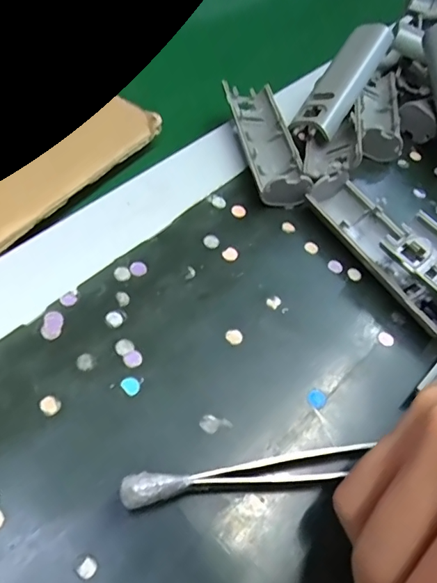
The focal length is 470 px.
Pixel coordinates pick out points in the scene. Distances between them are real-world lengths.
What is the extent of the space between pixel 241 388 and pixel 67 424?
0.244 ft

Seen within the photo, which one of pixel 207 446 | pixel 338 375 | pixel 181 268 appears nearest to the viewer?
pixel 207 446

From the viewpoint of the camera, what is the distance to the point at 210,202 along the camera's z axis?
27.0 cm

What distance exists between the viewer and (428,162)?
32.1 centimetres

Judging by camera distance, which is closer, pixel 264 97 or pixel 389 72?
pixel 264 97

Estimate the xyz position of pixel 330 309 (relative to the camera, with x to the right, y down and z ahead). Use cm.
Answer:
(5.7, 0.9, 23.8)

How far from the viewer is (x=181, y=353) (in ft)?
0.69

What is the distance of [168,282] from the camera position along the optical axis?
0.23 meters

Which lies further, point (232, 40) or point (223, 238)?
point (232, 40)

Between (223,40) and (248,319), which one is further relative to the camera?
(223,40)

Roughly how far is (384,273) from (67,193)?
17.4 cm

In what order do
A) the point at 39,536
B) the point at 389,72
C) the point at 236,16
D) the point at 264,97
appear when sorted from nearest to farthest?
the point at 39,536
the point at 264,97
the point at 389,72
the point at 236,16

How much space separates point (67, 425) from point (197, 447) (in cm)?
5.3

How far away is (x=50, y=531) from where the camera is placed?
164 mm

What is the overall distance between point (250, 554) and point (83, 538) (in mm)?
60

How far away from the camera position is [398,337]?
234mm

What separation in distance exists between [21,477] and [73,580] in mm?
41

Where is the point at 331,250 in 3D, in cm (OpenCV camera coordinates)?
(6.3, -2.3, 26.0)

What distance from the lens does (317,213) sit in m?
0.27

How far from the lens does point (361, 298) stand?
0.25 meters

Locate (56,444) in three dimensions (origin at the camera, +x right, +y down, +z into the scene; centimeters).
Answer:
(-6.3, 6.0, 18.2)

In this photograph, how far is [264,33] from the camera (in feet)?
2.33

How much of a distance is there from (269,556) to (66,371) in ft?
0.36
